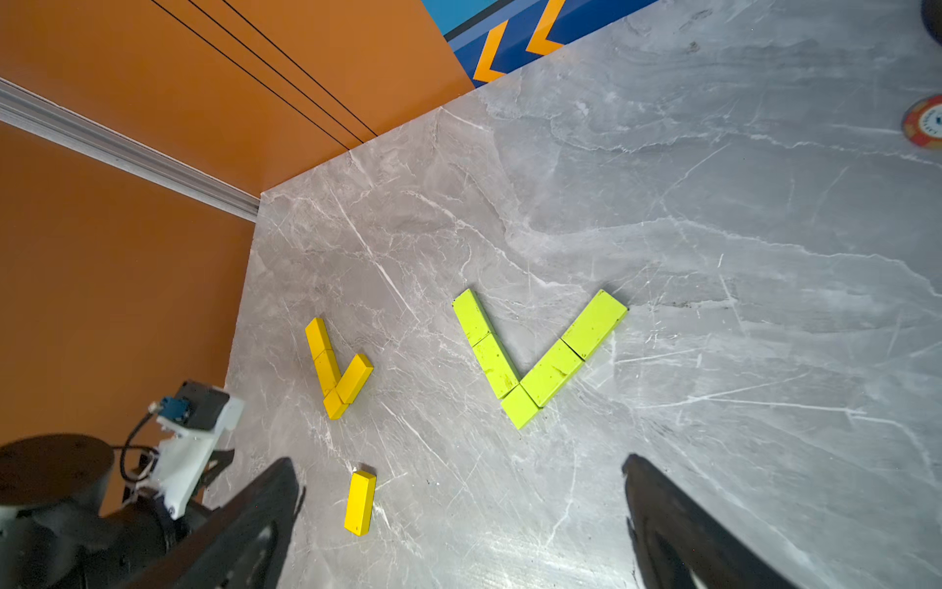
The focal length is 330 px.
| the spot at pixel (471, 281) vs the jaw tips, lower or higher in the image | Higher |
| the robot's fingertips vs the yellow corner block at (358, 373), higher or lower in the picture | Lower |
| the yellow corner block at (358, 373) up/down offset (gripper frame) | Down: 0.223 m |
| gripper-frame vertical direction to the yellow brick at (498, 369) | Down |
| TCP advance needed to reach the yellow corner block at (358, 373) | 0.306 m |
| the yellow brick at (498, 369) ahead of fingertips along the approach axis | 0.221 m |
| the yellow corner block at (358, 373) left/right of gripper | Left |
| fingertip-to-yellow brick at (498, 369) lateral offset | Right: 0.039 m |
